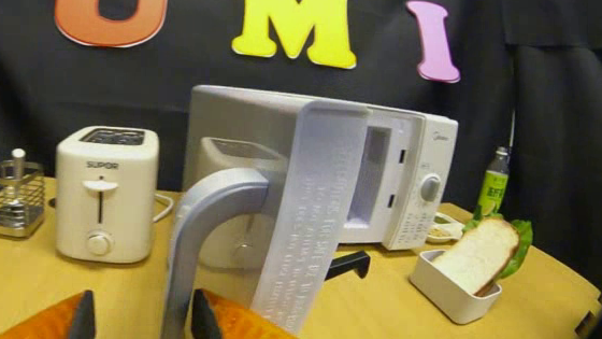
1. I'd like to know which is nearer the camera: the point at 391,103 or the point at 180,80. Format: JSON
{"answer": "point at 180,80"}
2. What distance is the point at 1,253 from the camera at (centimetres)? Format: JSON
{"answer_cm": 27.5}
3. Depth to the point at 387,298, please. (Unit: centimetres) Format: JSON
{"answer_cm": 41.6}
4. Give me the depth of the point at 32,333. (Unit: centimetres) Format: JSON
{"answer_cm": 7.8}
